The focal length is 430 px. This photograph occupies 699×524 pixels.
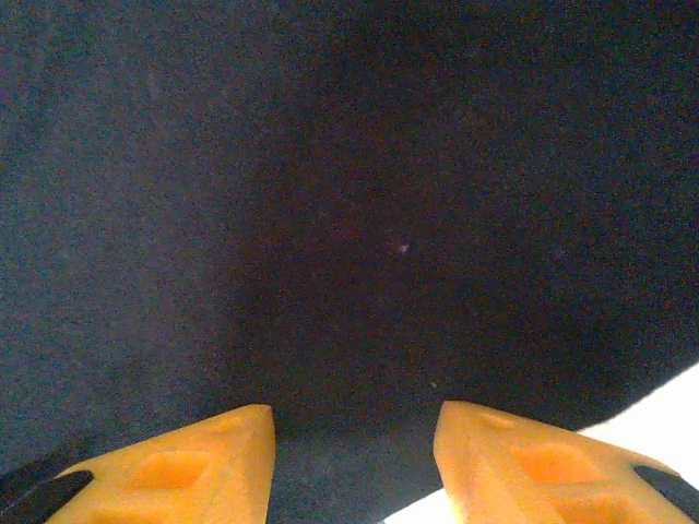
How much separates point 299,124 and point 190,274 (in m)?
0.047

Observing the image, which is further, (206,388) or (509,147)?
(206,388)

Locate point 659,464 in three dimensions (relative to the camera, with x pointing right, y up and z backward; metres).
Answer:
(0.045, -0.029, -0.063)

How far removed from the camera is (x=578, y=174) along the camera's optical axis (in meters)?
0.079

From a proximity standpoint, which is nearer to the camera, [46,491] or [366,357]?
[46,491]

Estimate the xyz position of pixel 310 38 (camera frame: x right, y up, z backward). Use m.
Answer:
(-0.008, 0.050, -0.094)

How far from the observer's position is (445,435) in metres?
0.089

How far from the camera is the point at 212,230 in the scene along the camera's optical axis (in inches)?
4.19

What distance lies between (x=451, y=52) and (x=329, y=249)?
0.155 feet

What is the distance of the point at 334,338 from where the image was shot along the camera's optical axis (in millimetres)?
98

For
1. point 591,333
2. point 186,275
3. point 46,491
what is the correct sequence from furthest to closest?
point 186,275 > point 591,333 > point 46,491

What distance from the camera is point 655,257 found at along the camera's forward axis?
0.250 feet

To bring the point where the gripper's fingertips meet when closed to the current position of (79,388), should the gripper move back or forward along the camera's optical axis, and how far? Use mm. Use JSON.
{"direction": "forward", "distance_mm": 33}

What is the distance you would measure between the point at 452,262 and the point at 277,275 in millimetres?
40

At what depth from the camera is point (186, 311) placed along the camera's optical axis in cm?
11.1

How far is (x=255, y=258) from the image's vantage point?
0.103 m

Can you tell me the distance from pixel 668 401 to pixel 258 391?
8.5 centimetres

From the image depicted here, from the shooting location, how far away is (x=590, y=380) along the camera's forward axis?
81mm

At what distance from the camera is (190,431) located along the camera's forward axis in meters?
0.076

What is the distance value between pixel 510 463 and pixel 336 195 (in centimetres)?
6.1

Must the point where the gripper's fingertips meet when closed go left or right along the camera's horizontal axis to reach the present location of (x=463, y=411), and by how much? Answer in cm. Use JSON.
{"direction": "right", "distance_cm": 2.0}

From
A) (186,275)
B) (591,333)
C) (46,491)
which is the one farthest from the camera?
(186,275)

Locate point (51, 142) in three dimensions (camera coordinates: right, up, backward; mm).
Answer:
(-85, 36, -122)

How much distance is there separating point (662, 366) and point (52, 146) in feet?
0.517

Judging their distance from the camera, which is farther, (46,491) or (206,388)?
(206,388)

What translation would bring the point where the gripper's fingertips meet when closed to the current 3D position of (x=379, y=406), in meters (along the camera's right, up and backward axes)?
(0.005, 0.003, -0.003)

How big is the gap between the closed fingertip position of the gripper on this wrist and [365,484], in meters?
0.017
